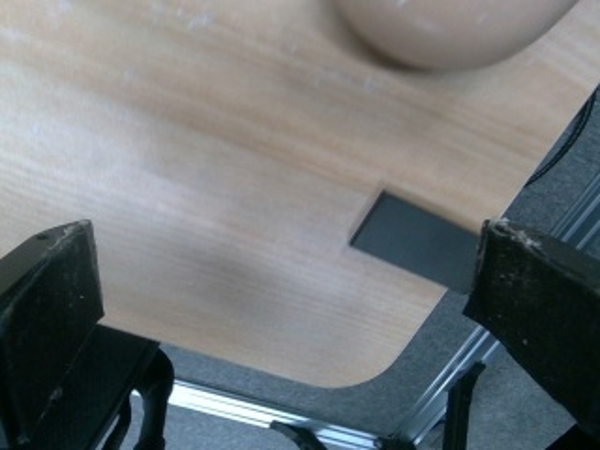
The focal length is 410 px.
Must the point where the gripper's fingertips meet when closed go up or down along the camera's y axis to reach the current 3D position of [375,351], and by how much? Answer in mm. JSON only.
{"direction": "down", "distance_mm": 40}

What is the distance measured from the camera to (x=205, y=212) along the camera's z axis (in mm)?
124

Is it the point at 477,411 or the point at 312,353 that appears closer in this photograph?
the point at 312,353

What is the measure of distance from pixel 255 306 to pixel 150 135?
6.7 centimetres

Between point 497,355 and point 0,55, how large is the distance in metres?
1.167

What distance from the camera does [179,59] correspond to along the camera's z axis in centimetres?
10.4

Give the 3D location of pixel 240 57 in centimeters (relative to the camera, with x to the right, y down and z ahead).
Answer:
(-1.5, -4.4, 10.5)

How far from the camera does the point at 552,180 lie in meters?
0.851

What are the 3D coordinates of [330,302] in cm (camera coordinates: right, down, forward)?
(1.0, 2.7, 14.1)

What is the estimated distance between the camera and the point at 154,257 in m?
0.131

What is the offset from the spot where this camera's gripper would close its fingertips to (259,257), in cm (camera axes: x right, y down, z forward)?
(-1.1, 0.4, 2.0)

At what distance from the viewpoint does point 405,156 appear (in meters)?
0.120

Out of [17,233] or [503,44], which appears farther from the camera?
[17,233]

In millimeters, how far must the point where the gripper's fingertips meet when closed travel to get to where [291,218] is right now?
16

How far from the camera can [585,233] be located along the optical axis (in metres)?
0.906

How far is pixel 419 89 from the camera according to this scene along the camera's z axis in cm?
11.1

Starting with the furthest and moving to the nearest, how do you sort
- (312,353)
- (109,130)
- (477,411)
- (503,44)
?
(477,411) > (312,353) > (109,130) > (503,44)

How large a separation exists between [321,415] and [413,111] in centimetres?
123.3

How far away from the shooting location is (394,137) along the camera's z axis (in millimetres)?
117

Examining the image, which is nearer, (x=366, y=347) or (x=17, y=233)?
(x=17, y=233)

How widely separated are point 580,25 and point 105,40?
11.9 centimetres

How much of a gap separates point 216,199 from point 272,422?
49.60 inches

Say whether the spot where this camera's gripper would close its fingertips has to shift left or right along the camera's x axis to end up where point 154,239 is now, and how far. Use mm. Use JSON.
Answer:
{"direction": "left", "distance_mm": 45}

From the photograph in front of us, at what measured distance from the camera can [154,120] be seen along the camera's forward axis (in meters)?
0.111

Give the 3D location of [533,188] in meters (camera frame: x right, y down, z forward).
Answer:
(0.463, -0.073, 0.857)

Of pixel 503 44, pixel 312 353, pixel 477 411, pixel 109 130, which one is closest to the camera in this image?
pixel 503 44

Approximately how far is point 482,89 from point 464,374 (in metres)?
1.130
